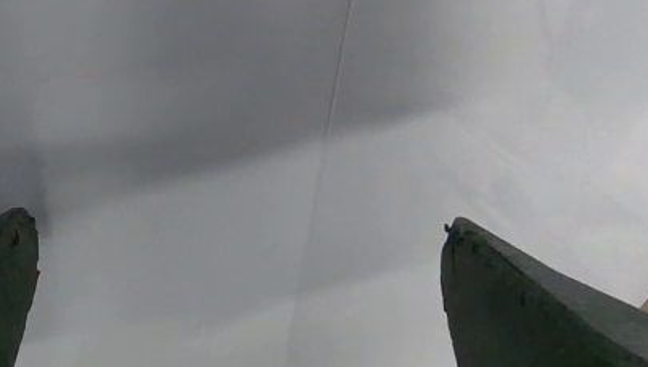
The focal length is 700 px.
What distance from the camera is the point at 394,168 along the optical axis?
193 mm

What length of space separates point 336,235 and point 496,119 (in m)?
0.055

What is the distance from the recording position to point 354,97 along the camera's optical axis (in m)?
0.174

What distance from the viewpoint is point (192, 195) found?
0.170 metres

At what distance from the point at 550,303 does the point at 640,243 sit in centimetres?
18.6

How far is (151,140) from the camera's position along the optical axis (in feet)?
0.514

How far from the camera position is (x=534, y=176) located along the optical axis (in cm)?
21.9

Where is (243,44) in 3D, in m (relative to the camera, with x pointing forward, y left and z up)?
(0.153, 0.018, 0.031)

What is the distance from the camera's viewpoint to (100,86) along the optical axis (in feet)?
0.473

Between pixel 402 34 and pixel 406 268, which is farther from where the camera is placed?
pixel 406 268

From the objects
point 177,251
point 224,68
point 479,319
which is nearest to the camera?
point 479,319

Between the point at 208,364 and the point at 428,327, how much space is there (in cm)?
7.7

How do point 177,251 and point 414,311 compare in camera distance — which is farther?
point 414,311

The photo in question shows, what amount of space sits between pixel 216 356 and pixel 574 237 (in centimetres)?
12.8

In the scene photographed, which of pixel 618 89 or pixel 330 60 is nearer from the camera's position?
pixel 330 60

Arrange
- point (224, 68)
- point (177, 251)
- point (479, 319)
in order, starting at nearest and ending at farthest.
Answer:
1. point (479, 319)
2. point (224, 68)
3. point (177, 251)

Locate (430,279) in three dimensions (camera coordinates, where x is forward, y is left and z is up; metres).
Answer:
(0.226, -0.033, -0.030)

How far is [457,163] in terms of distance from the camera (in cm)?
20.2

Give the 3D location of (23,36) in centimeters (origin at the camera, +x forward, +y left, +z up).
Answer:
(13.2, 6.0, 2.9)

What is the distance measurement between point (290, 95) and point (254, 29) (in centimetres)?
2.0

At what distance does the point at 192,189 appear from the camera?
6.63 inches

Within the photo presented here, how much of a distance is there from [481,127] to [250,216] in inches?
2.75

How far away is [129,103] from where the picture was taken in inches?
5.88
